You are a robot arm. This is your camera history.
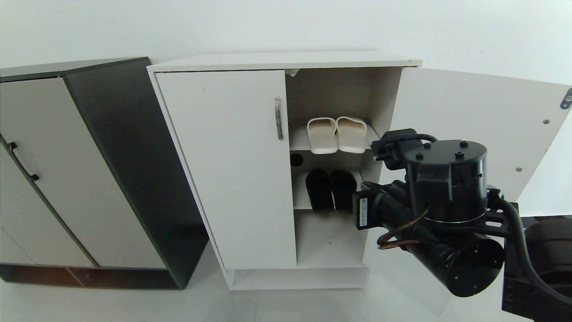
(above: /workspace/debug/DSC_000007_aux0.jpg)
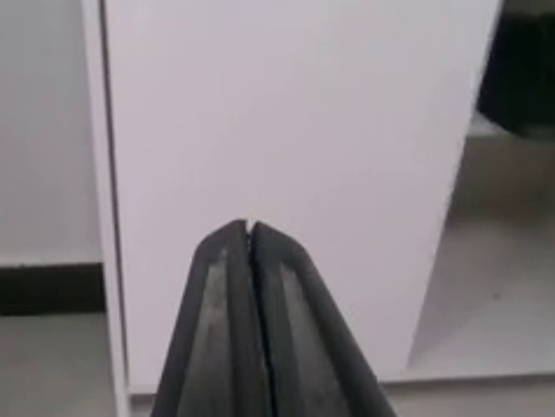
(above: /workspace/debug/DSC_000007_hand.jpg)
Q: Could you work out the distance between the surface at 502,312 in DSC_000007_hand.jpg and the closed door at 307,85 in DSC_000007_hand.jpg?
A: 34.3 cm
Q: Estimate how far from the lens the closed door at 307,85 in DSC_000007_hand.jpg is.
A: 47.3 cm
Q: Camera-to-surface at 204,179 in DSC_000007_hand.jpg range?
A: 49.5 cm
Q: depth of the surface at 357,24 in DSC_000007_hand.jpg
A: 45.8 cm
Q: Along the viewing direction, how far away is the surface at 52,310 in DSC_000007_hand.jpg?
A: 84.1 cm
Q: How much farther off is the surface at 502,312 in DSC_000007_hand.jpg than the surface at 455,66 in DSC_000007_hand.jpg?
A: 22.6 cm
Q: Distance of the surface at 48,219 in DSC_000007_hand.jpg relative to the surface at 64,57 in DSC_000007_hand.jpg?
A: 17.9 cm
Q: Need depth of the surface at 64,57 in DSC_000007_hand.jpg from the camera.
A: 70.1 cm
